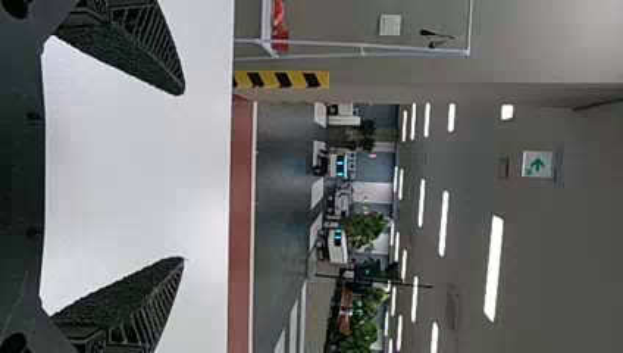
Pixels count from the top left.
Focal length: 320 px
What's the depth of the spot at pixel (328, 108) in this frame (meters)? 8.93
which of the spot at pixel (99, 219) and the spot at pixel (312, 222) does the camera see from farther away spot at pixel (312, 222)
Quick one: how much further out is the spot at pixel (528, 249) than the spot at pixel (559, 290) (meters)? 0.49
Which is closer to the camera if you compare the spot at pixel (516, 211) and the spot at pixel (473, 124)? spot at pixel (516, 211)
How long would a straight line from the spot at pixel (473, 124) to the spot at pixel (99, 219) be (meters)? 5.29
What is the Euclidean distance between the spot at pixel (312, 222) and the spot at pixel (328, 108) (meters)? 3.58
